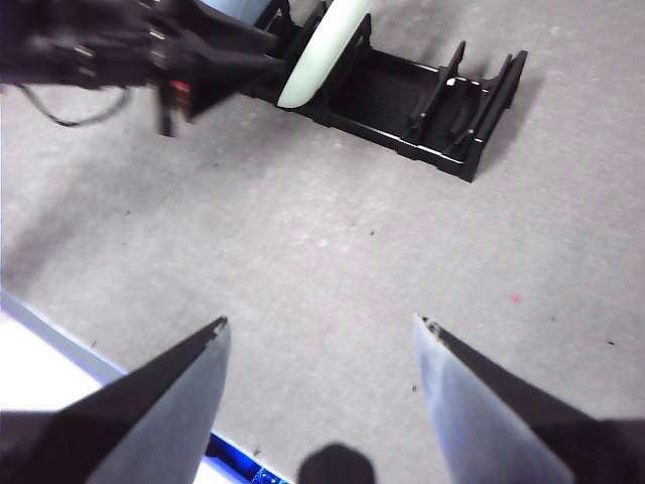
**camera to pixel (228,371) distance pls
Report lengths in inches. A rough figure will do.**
18 inches

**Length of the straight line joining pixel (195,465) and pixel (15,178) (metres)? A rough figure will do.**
0.64 metres

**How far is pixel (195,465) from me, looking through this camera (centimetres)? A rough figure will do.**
11 centimetres

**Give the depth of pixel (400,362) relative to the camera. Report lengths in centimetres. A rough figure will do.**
44 centimetres

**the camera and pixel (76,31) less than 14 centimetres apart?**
no

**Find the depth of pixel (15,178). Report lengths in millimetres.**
600 millimetres

